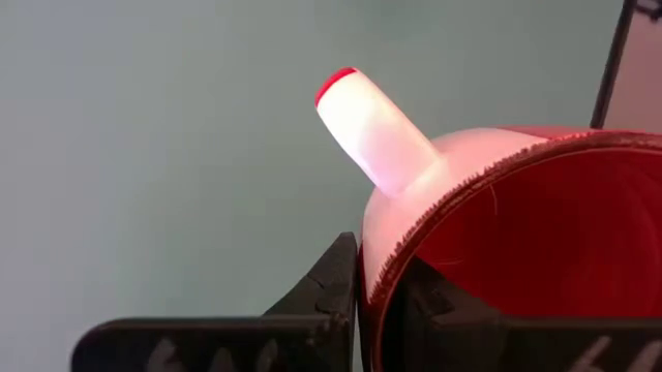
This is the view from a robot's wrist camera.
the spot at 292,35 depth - 34.6 centimeters
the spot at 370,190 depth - 35.8 centimeters
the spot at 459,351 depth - 4.6 centimeters
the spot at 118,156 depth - 33.4 centimeters
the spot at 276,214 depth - 35.0 centimeters
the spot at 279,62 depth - 34.5 centimeters
